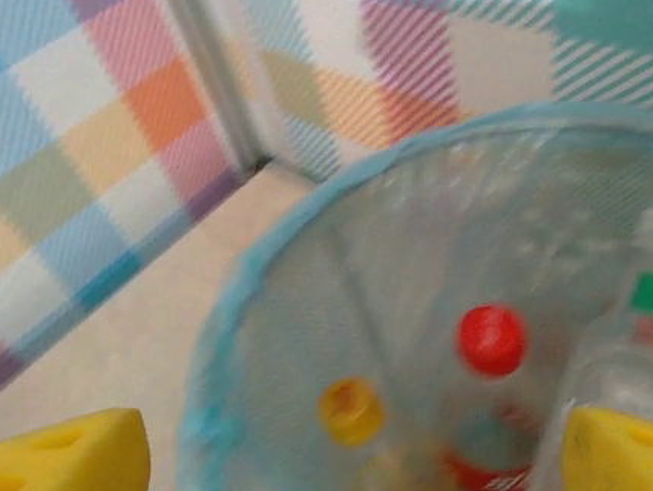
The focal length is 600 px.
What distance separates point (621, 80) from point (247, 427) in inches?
12.51

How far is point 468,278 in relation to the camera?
33.2 centimetres

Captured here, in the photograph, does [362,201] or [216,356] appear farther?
[362,201]

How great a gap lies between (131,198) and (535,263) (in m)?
0.546

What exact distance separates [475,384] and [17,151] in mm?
516

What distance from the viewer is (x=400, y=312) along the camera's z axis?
0.342 metres

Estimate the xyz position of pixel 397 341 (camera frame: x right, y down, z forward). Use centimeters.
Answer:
(4.1, 5.5, 34.9)

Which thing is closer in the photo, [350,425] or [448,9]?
[350,425]

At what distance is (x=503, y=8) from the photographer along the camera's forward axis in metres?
0.404

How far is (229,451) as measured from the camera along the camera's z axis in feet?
0.706

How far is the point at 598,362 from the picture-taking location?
10.34 inches

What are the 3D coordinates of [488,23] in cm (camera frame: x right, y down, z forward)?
(11.6, -15.9, 42.1)

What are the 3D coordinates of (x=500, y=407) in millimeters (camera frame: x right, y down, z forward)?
(93, 86, 321)

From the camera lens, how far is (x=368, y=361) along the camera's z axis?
1.134 feet

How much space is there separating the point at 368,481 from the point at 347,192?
149 mm

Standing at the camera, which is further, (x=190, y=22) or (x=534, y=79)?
(x=190, y=22)

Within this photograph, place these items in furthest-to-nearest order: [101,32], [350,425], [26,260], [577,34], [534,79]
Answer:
[26,260] → [101,32] → [534,79] → [577,34] → [350,425]

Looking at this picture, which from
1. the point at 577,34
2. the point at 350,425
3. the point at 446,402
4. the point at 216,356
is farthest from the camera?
the point at 577,34

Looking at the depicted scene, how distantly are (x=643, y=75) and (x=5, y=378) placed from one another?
0.712 meters

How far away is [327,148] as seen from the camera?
702 millimetres

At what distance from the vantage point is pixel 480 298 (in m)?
0.336

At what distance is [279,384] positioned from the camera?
0.271 m

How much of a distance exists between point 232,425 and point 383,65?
0.393 metres
